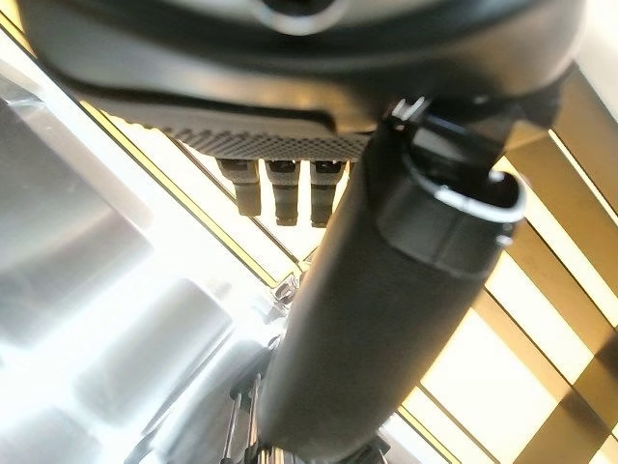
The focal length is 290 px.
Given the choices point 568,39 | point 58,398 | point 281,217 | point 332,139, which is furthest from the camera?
point 58,398

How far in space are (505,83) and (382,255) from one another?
33mm

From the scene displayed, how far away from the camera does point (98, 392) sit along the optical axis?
1.228ft

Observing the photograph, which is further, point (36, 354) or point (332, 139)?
point (36, 354)

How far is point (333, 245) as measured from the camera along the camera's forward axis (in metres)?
0.06

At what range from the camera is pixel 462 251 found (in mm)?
49

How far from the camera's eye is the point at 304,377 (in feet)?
0.23

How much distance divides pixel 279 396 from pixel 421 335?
43 mm

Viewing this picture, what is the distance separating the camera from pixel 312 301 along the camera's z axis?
0.211 feet

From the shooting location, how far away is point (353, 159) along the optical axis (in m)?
0.08

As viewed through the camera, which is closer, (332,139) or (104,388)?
(332,139)

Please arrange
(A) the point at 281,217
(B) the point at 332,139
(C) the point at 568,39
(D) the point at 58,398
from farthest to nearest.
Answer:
(D) the point at 58,398 > (A) the point at 281,217 > (B) the point at 332,139 > (C) the point at 568,39

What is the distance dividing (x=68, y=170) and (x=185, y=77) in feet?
1.44

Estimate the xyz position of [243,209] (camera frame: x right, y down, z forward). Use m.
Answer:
(-0.042, -0.019, 0.158)

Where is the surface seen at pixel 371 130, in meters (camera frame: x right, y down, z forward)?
(0.010, -0.023, 0.060)

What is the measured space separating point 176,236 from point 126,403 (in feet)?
0.73

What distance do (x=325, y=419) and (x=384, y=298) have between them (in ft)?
0.13

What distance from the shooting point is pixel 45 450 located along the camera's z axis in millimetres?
308

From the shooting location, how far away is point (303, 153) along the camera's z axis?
75 millimetres

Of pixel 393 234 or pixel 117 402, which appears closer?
pixel 393 234

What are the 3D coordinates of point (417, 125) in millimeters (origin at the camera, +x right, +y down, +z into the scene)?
(17, -21, 52)

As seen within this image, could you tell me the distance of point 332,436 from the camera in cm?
7.6
